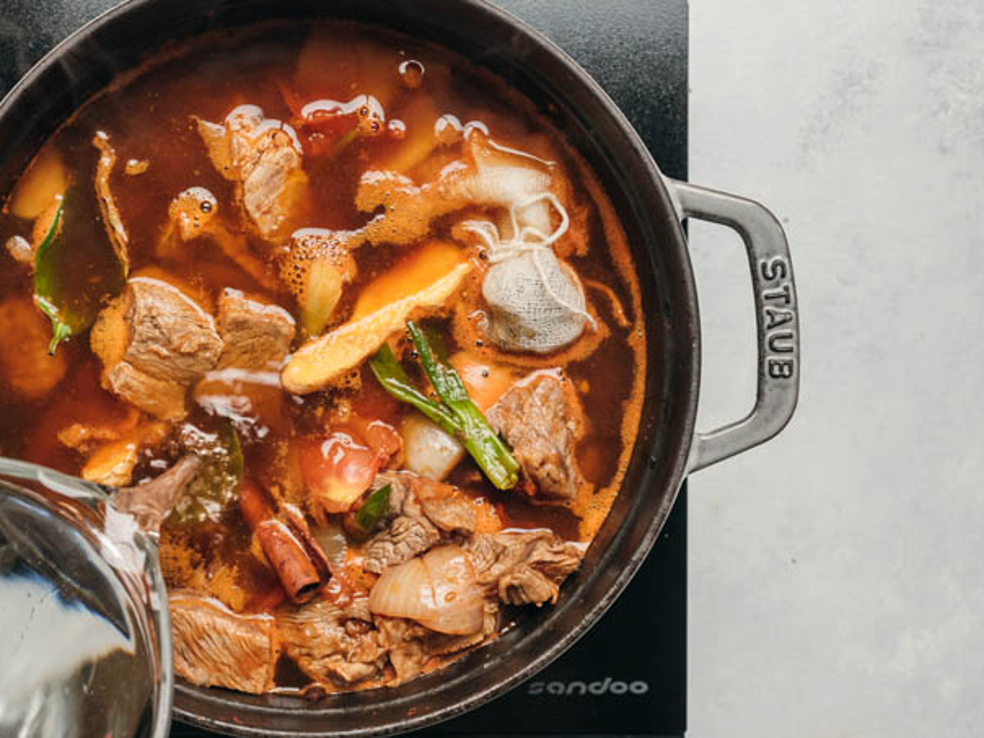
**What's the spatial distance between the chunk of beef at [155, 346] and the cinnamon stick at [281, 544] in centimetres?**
about 8.7 centimetres

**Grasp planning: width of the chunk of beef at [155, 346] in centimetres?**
about 4.6 centimetres

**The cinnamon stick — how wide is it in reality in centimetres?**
about 1.8 centimetres

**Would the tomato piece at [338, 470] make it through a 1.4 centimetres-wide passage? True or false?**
false

